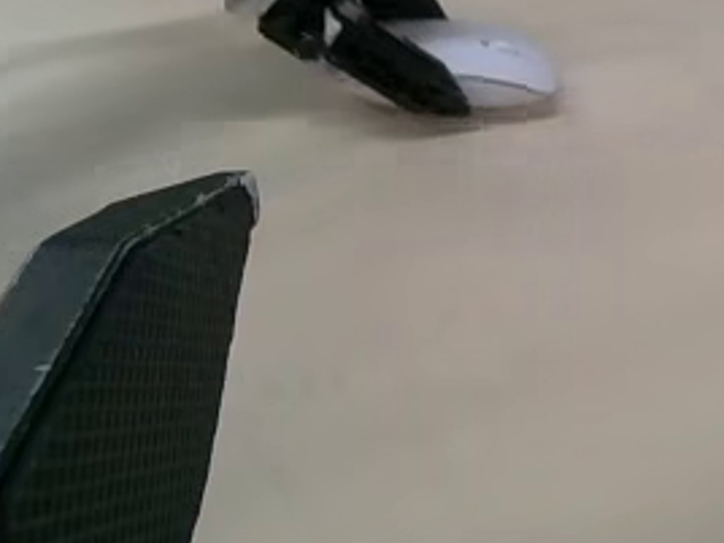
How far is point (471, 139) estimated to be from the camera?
477mm

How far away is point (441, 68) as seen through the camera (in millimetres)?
471

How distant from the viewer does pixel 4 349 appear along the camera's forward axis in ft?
0.236

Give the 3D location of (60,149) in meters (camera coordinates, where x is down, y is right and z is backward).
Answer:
(-0.051, -0.123, -0.457)

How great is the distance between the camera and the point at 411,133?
0.477 metres

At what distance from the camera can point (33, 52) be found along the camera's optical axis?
50.7 cm

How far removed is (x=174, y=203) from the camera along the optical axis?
0.092m

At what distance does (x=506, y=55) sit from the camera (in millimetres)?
489

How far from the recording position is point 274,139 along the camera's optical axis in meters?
0.470

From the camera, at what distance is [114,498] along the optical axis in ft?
0.247
